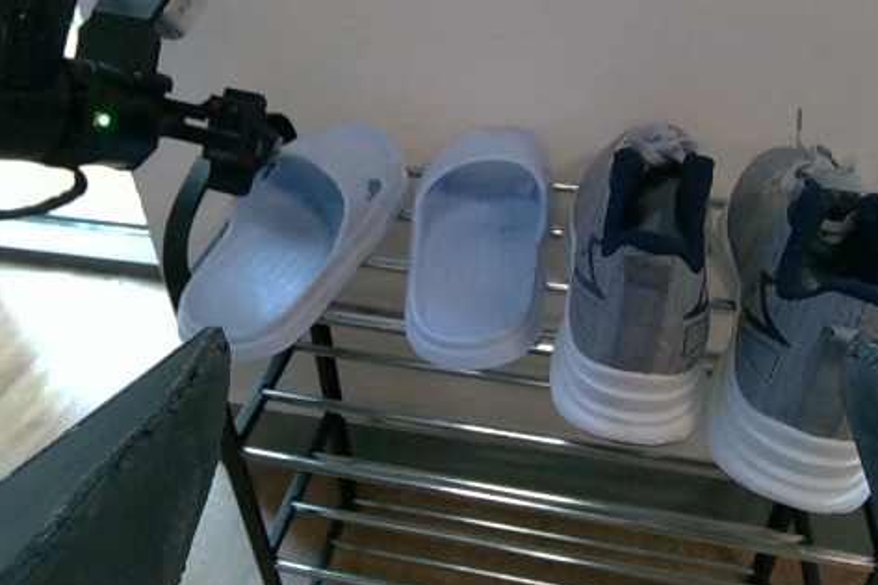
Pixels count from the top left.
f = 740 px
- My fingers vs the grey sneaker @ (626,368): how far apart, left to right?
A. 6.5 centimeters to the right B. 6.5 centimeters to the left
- A
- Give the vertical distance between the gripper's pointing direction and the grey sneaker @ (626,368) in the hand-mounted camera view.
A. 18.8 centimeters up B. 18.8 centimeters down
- B
